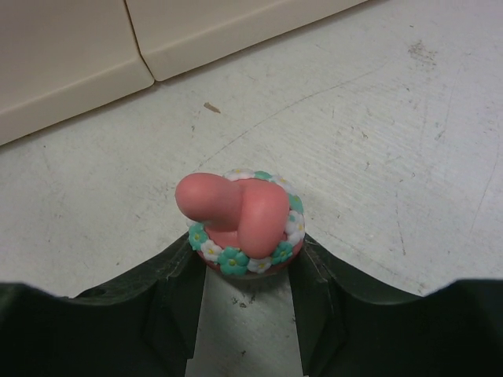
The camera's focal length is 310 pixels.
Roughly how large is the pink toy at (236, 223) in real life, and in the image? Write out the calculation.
Actual span ≈ 4.1 cm
Endpoints: (189, 228), (304, 216)
Apparent span = √((304 - 189)² + (228 - 216)²) = 116 px
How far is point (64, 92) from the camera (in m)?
0.177
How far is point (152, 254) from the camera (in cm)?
15.9
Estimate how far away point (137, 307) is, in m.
0.060
